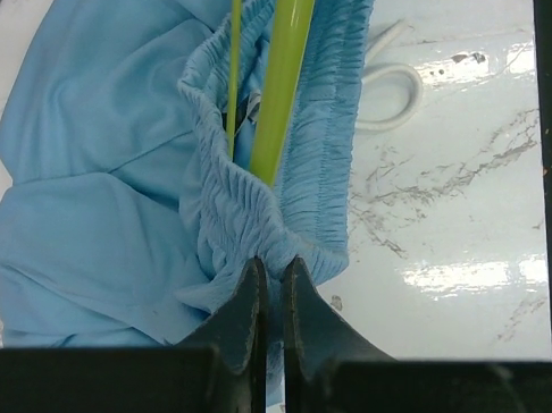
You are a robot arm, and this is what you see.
Is the spot at pixel column 408, row 107 less than 61 cm out from the lens? yes
Distance to the spot at pixel column 145, row 19 exceeds distance to the spot at pixel column 269, row 243 by how much? I need it in cm. approximately 12.1 cm
what is distance of the spot at pixel column 315, row 100 to the camera
I need it in cm. approximately 25.3 cm
What's the camera depth reading for the spot at pixel column 144, row 31? I need it in cm. approximately 27.5 cm
Tell me how far into the scene the spot at pixel column 89, row 354 sits, measured from the camera. I need it in cm. approximately 3.4 cm
Judging from the image, how far is the spot at pixel column 408, row 107 from the spot at pixel column 315, row 100? I need it in cm. approximately 7.5 cm
what is distance of the spot at pixel column 242, row 76 to the camera
I need it in cm. approximately 23.2 cm
Estimate the true distance between the spot at pixel column 144, row 31 and the spot at pixel column 89, row 354. I need it in cm. approximately 27.7 cm
